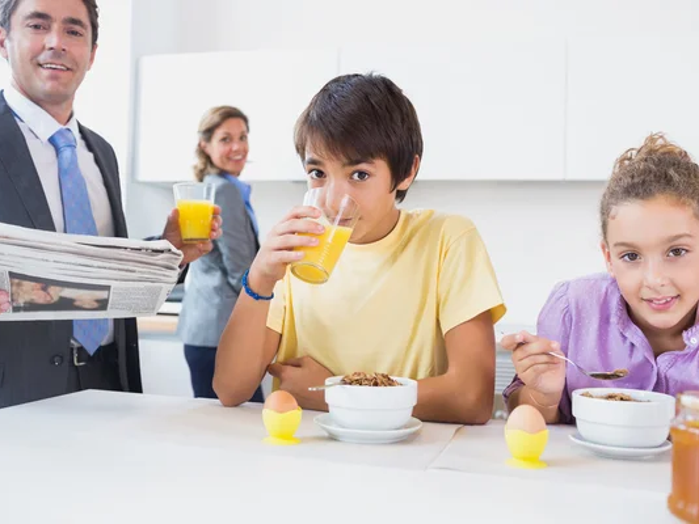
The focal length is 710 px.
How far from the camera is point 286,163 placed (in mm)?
3443

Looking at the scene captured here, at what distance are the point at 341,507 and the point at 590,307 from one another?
2.60 ft

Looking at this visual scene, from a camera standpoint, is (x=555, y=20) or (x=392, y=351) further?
(x=555, y=20)

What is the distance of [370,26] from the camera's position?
365 cm

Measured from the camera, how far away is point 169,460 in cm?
87

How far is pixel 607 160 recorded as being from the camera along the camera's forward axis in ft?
10.1

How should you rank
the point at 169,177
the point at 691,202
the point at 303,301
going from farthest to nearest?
1. the point at 169,177
2. the point at 303,301
3. the point at 691,202

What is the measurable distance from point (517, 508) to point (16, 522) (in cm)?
51

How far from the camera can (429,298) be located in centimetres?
138

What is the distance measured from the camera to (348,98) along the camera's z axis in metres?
1.30

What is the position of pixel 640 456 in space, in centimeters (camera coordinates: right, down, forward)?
(38, 25, 91)

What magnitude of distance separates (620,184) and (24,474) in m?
1.03

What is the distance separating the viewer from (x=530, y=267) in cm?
346

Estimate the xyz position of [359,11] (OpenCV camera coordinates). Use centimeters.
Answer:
(5, -130, 366)

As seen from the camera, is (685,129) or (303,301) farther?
(685,129)

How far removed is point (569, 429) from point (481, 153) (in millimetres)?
2231

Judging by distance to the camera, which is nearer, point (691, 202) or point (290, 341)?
point (691, 202)

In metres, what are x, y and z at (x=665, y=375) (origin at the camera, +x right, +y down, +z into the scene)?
(0.56, 0.20, 1.24)

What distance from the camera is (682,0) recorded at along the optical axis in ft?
10.8

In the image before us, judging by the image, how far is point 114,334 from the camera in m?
1.62

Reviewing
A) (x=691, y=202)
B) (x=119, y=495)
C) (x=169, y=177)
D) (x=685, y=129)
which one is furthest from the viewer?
(x=169, y=177)

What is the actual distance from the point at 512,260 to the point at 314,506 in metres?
2.89

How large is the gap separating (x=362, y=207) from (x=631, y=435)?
0.62 meters
